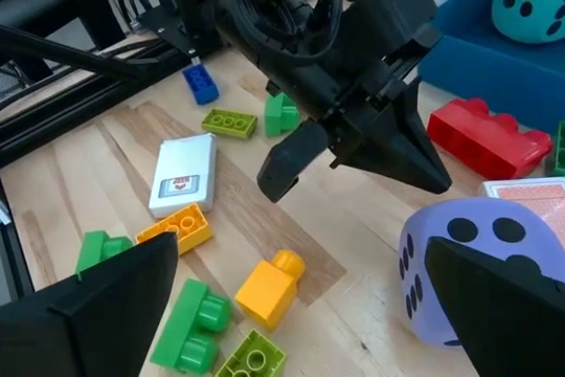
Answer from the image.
Question: Suppose the image is a map with north at the top. Is the purple die @ <491, 224> north of the green brick @ <185, 349>?
Answer: Yes.

Question: If every pixel's x is replaced by image width minus x, does the green brick @ <185, 349> then sit to the left or right of the purple die @ <491, 224>?
Answer: Right.

Question: Which half of the picture would contain the purple die @ <491, 224>, left or right, after a flip that keeps the top and bottom edges where they are?
Answer: Left.

Question: Suppose the green brick @ <185, 349> gets flicked horizontally so it leaves the picture as soon as possible. Does it go left or right?
Answer: Left.

